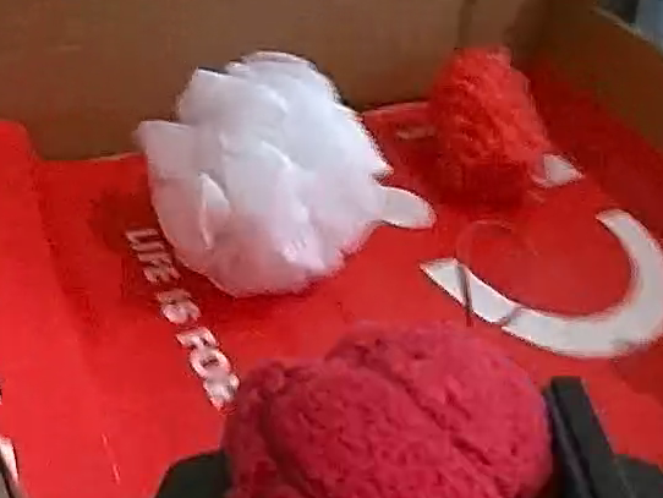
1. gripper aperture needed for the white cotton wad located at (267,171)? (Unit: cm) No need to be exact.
9cm
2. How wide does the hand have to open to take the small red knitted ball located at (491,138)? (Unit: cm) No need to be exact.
5cm
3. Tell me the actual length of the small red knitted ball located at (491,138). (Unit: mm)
80mm
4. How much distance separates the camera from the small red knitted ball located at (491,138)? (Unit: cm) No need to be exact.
36cm
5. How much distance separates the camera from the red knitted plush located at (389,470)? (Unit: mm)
86mm
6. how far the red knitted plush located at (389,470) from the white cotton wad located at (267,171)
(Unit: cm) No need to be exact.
19cm
